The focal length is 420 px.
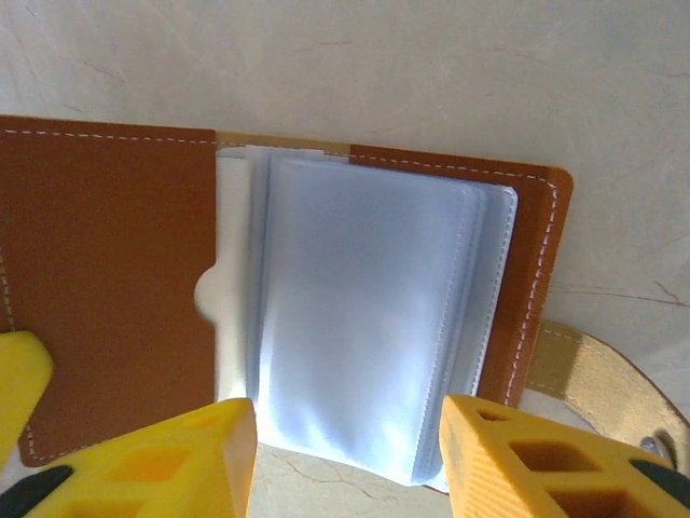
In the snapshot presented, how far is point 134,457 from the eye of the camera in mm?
70

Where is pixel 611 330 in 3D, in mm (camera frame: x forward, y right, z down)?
(113, 73, 19)

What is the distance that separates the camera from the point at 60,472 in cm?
6.3

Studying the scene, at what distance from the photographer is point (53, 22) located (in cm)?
15.0

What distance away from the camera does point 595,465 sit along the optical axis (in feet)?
0.204

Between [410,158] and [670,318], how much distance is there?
0.078m

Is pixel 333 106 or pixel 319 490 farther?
pixel 319 490

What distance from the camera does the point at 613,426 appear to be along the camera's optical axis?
11.8 cm

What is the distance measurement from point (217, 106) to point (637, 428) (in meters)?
0.156

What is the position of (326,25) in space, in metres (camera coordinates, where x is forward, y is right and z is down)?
(0.119, -0.004, -0.066)

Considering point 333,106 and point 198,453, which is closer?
point 198,453

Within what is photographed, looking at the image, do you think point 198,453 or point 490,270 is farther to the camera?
point 490,270

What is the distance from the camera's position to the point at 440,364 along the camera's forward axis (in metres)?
0.121

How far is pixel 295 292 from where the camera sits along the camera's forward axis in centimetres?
13.1

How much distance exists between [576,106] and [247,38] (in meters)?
0.094

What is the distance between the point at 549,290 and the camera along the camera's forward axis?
115 millimetres

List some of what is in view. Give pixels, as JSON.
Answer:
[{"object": "clear sleeves", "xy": [367, 313]}]

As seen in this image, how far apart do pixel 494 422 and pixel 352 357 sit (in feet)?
0.192
